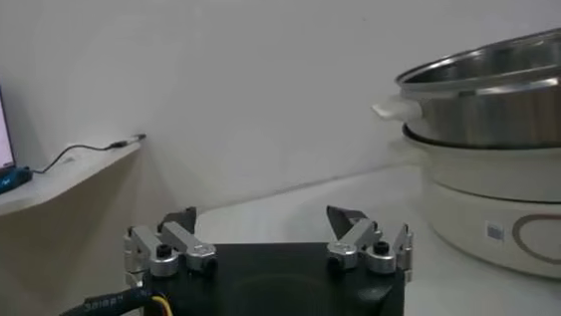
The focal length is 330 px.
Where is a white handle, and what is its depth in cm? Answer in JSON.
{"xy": [400, 109], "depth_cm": 40.0}
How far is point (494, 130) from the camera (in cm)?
31.2
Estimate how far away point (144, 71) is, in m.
0.757
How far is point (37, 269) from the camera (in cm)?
91.0
